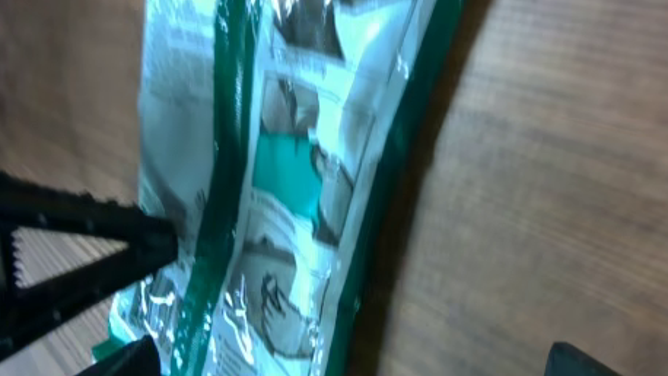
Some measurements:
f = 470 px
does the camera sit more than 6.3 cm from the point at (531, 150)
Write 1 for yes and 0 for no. 1
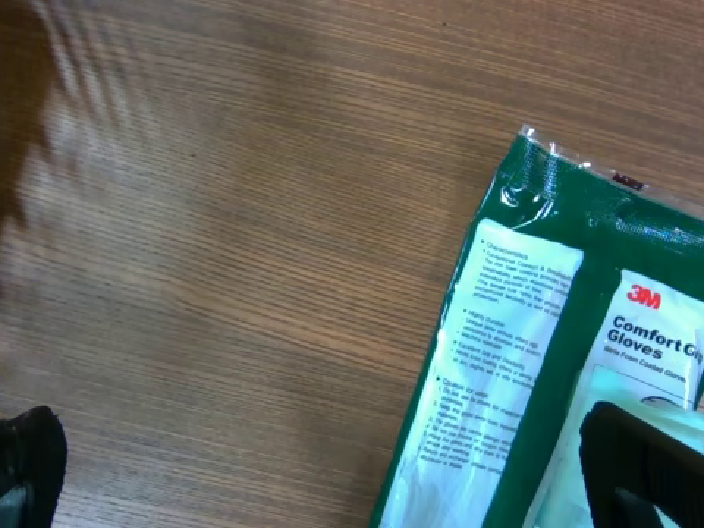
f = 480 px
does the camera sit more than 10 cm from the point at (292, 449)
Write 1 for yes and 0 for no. 1
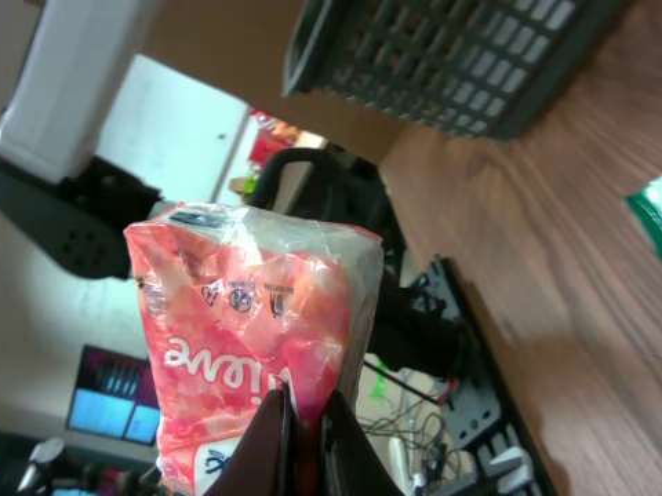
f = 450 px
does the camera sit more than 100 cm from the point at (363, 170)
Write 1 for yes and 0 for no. 1
